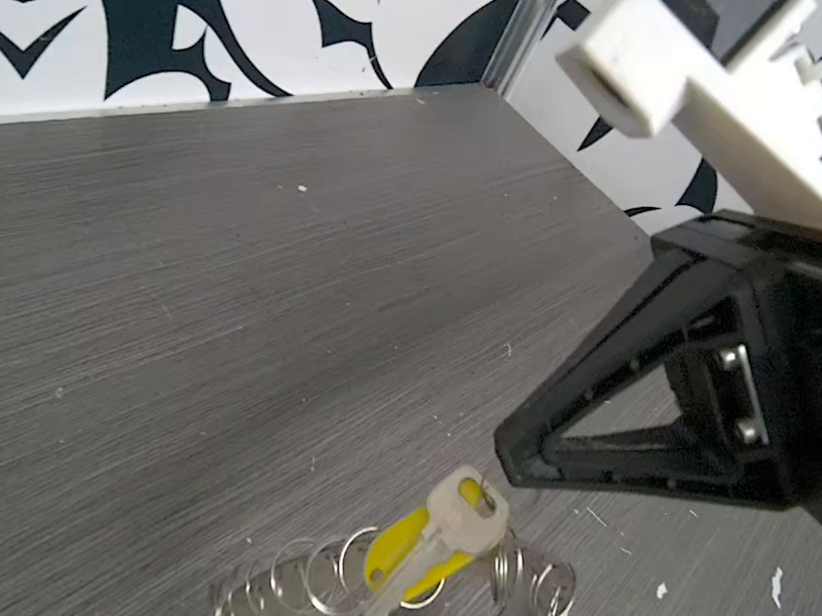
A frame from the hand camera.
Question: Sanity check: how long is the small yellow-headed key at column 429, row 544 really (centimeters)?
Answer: Estimated 5.2 centimeters.

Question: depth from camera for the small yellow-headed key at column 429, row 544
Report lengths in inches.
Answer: I'd estimate 8.1 inches.

